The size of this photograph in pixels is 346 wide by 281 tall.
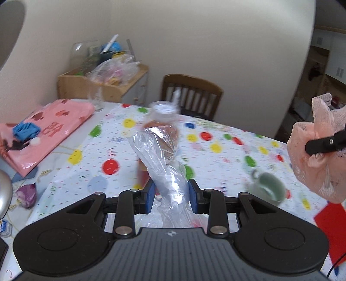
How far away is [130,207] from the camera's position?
0.256 ft

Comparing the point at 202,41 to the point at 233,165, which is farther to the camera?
the point at 202,41

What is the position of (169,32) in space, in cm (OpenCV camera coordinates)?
(-1.4, -76.3, 92.3)

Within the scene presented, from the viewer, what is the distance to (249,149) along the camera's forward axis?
1.700ft

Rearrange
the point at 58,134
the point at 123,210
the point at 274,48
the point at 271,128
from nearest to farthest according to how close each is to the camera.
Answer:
the point at 123,210, the point at 58,134, the point at 274,48, the point at 271,128

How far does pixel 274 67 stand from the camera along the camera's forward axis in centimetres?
97.8

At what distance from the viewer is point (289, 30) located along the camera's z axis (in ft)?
2.522

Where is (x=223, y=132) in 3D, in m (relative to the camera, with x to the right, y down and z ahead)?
(0.188, -0.042, 0.573)

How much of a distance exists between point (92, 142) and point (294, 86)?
58.96 inches

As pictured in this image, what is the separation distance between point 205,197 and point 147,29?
117.4cm

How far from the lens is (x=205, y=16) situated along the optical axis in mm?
833

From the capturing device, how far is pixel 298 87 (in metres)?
2.194

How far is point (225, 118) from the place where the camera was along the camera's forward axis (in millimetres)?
1279

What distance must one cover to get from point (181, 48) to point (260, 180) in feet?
3.312

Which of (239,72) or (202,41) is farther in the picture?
(239,72)

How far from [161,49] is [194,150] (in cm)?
88.0

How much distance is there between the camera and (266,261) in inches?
1.33
